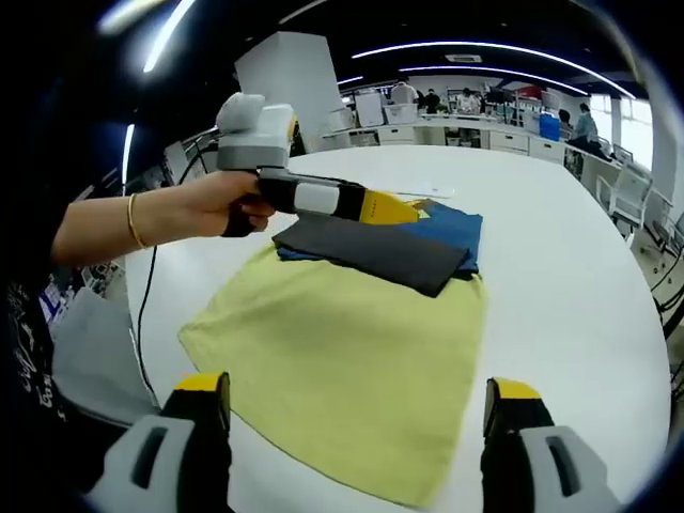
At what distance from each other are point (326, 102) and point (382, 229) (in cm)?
315.5

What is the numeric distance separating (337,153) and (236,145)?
1005 mm

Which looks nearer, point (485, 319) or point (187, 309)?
point (485, 319)

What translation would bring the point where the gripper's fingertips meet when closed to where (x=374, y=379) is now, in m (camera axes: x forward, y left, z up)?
(0.045, -0.006, -0.033)

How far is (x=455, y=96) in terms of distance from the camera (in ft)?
12.28

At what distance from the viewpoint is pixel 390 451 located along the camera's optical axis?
124 millimetres

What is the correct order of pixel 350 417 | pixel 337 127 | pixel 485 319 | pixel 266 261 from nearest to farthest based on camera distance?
pixel 350 417 → pixel 485 319 → pixel 266 261 → pixel 337 127

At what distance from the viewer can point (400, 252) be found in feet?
0.96

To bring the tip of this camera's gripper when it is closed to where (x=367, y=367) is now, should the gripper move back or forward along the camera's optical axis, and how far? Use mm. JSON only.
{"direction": "forward", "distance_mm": 56}

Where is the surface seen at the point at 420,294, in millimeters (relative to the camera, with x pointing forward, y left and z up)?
(235, -72, -22)

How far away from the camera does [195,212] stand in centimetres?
15.1

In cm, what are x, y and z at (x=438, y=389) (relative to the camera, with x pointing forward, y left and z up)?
(15.4, -6.8, -9.3)

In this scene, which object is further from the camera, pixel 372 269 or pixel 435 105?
pixel 435 105

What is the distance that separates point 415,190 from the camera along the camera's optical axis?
46.0cm

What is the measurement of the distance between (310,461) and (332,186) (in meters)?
0.22

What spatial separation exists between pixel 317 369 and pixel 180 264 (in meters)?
0.49

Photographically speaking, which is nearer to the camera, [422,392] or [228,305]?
[422,392]

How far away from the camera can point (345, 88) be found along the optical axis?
454.0 cm

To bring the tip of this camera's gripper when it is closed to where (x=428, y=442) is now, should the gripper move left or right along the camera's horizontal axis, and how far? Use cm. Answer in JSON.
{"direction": "right", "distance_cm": 4.2}

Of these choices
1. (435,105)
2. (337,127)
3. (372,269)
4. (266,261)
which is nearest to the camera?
(372,269)

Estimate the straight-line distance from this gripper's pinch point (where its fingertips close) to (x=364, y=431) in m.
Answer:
0.07

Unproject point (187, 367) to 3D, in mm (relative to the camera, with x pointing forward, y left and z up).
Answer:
(208, 209, -117)

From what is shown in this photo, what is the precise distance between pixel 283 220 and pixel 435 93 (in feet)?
20.18

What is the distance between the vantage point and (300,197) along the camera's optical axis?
0.17 meters

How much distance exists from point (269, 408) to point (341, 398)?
0.219 feet

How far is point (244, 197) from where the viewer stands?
0.18 m

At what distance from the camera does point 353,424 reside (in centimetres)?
14.6
